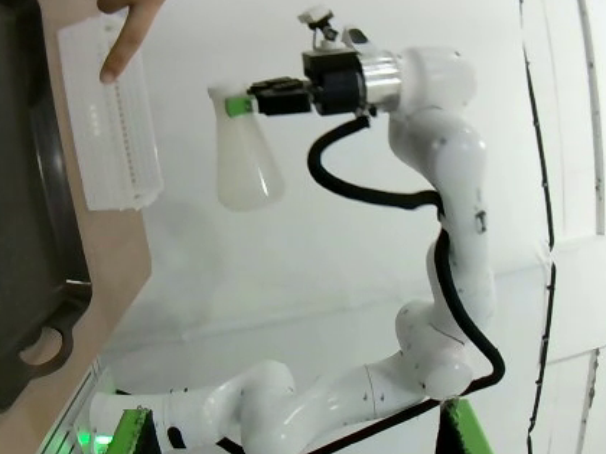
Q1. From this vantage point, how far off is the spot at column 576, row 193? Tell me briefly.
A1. It's roughly 5.1 feet from the lens.

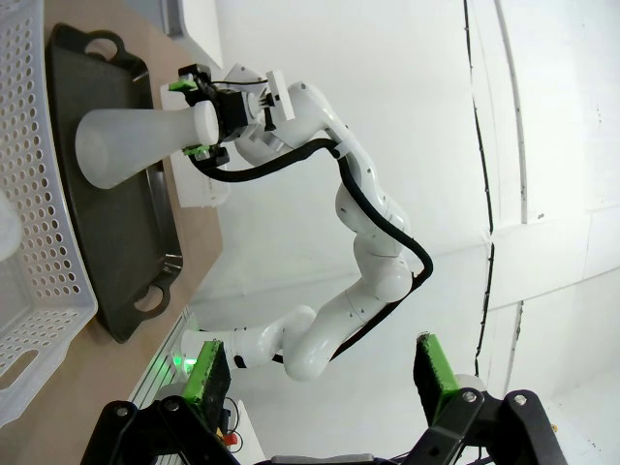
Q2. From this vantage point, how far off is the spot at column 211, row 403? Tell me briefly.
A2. It's roughly 0.4 feet from the lens.

